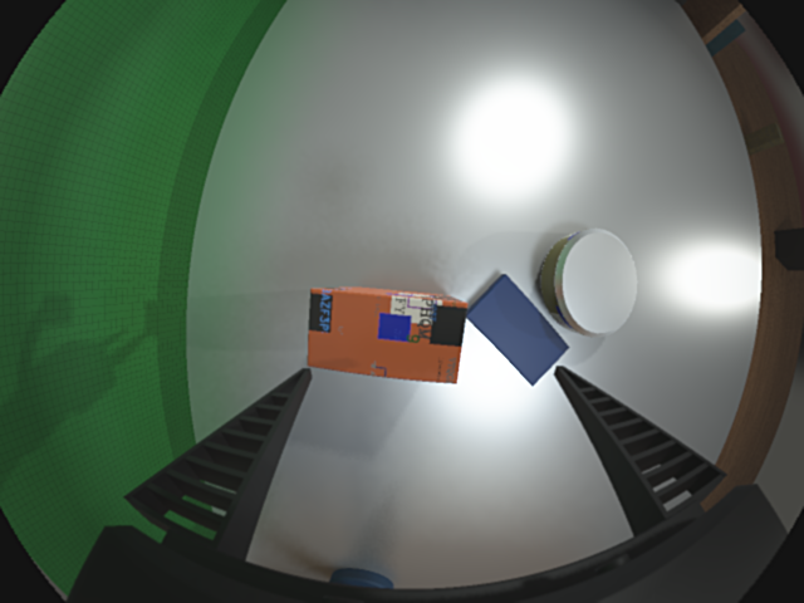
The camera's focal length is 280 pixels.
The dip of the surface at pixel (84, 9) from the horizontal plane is 90 degrees.
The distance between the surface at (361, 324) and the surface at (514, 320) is 128 mm.
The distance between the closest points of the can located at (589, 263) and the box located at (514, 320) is 7 mm.
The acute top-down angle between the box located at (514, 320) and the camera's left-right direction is 44 degrees.
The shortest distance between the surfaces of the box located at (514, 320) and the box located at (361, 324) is 12 mm.
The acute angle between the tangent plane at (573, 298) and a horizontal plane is 0 degrees.
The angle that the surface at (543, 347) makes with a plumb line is 90 degrees.
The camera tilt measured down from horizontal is 85 degrees.
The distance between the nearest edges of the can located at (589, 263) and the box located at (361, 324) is 77 mm.
